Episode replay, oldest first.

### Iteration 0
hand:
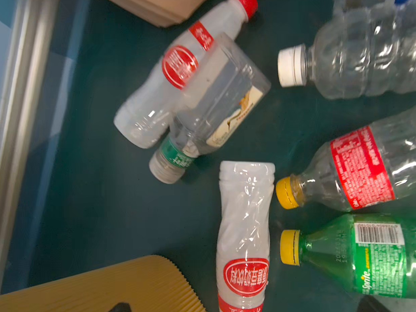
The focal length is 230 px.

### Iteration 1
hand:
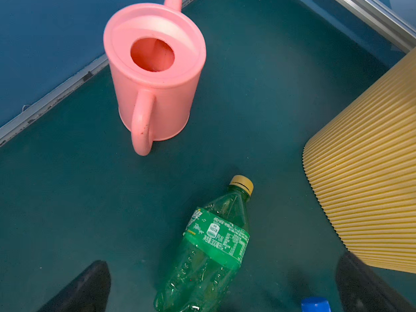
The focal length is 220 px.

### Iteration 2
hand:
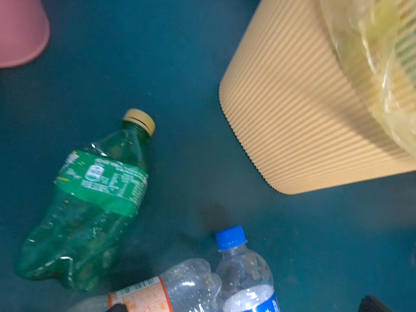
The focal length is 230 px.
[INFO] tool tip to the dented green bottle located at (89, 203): 14.9 cm
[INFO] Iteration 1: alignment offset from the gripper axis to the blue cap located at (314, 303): right by 10.2 cm; down by 16.3 cm
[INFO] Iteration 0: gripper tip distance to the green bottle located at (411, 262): 14.1 cm
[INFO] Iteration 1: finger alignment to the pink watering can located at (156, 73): left by 5.2 cm; up by 4.5 cm
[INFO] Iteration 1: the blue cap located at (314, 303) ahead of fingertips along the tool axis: 7.4 cm
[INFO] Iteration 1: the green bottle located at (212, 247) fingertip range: 14.6 cm
